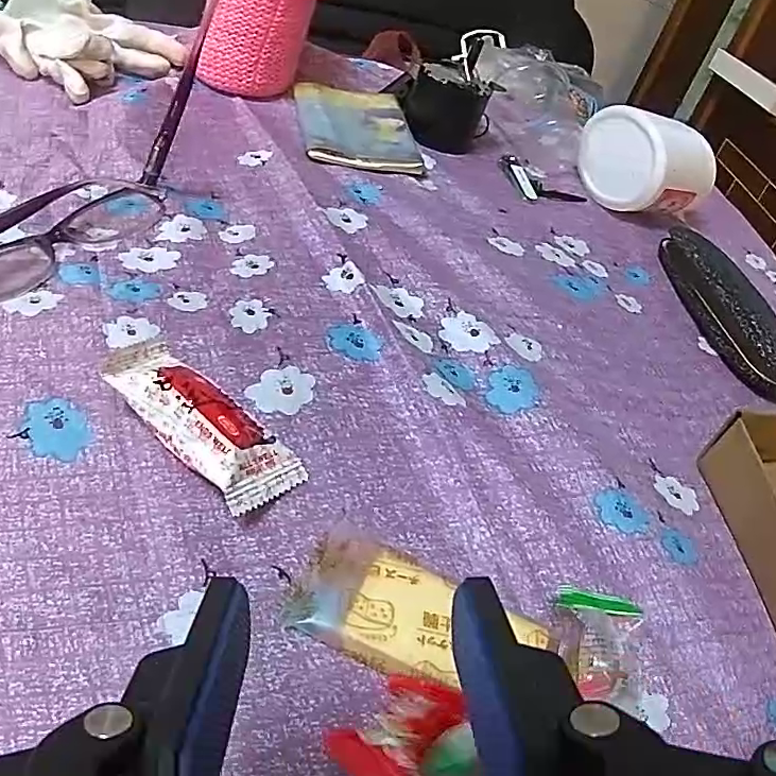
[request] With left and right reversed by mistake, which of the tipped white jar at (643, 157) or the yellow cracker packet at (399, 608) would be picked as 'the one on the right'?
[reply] the yellow cracker packet
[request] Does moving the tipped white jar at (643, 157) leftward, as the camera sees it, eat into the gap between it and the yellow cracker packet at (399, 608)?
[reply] yes
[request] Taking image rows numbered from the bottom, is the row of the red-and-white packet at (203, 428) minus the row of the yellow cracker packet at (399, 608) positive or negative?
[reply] positive
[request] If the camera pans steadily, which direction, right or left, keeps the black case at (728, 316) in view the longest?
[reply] right
